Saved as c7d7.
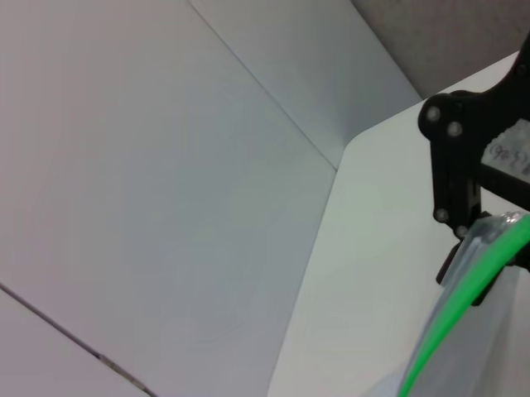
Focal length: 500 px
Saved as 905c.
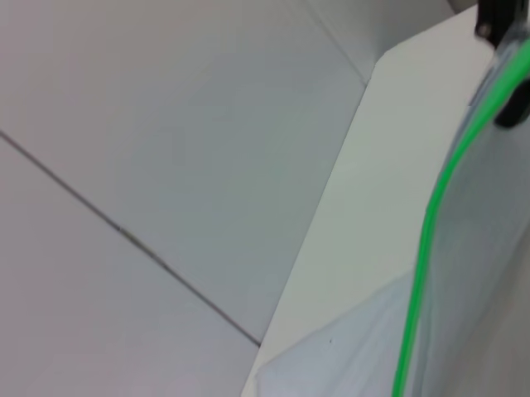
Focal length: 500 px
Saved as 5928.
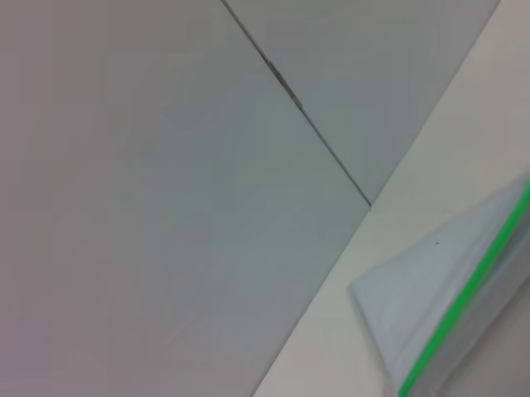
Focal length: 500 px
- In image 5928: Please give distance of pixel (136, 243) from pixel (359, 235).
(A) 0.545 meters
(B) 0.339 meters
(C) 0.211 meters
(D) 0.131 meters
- (C) 0.211 meters
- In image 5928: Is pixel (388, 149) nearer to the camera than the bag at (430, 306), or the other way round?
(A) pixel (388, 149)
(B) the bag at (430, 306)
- (B) the bag at (430, 306)
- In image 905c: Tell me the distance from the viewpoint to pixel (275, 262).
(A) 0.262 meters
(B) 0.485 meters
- (B) 0.485 meters
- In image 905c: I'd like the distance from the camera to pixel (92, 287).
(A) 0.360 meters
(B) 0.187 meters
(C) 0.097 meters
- (A) 0.360 meters
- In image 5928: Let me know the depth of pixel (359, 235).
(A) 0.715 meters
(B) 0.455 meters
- (B) 0.455 meters
